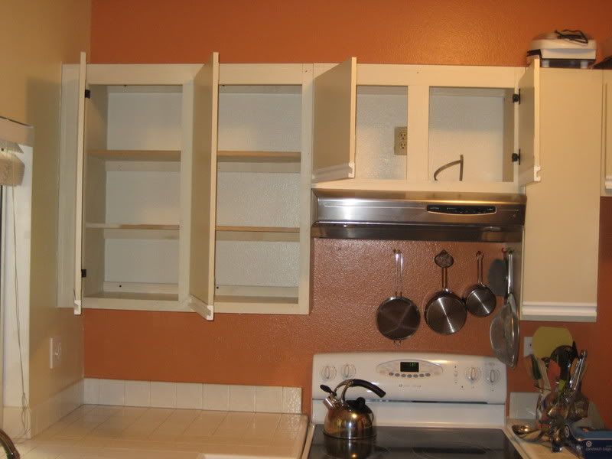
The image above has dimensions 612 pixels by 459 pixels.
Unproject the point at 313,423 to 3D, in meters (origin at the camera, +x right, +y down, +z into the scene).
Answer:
(0.03, 0.77, 2.54)

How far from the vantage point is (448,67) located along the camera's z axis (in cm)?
232

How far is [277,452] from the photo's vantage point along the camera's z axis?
2.18m

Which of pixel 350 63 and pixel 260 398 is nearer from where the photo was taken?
pixel 350 63

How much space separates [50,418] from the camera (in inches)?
94.3

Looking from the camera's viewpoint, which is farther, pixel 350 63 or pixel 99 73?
pixel 99 73

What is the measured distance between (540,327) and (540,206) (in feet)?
2.01

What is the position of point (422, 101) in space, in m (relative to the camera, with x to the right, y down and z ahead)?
(0.42, -0.47, 2.32)

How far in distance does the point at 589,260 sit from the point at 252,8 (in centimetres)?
167

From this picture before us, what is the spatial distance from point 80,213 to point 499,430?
1768 mm

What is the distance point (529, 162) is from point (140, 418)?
1766 mm

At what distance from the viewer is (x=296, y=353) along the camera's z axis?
2686 mm

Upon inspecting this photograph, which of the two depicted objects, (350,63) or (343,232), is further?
(343,232)

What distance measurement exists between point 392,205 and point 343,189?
0.20 metres

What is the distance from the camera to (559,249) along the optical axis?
2.27 m

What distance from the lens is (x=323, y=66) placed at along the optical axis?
2367mm

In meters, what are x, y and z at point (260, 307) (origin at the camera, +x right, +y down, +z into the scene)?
(-0.17, 0.29, 2.41)

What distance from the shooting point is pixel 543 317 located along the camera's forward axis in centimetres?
232

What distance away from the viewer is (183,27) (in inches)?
106

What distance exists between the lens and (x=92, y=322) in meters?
2.75

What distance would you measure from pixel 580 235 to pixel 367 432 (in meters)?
1.06
